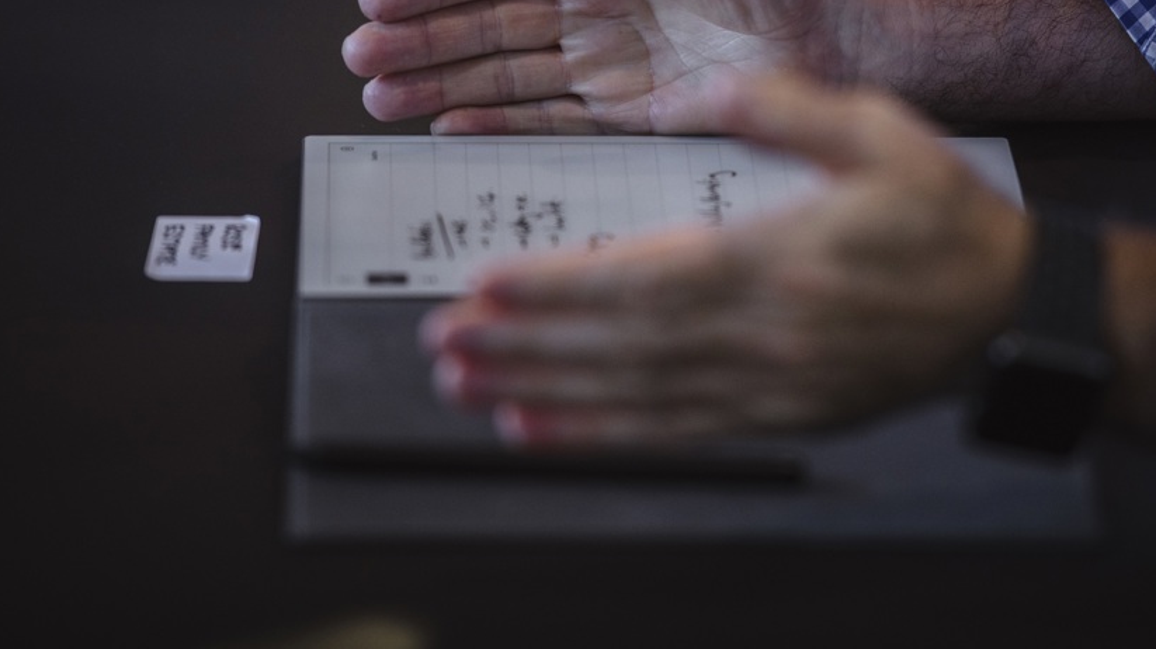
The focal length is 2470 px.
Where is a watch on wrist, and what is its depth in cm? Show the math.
Location: (1049, 346)
Opposite edges: (1026, 448), (1078, 218)
Apparent span = √((1078 - 1026)² + (448 - 218)²) = 236 px
Physical span ≈ 7.3 cm
Distance = focal length · physical span / apparent span = 2470 · 7.3 / 236 = 76.4 cm
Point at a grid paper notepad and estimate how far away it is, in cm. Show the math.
Location: (530, 201)
Opposite edges: (302, 221), (1006, 151)
Apparent span = √((1006 - 302)² + (221 - 151)²) = 707 px
Physical span ≈ 25.8 cm
Distance = focal length · physical span / apparent span = 2470 · 25.8 / 707 = 90.1 cm
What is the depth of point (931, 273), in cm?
75.0
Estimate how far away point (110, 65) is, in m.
0.97
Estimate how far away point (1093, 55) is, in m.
0.99
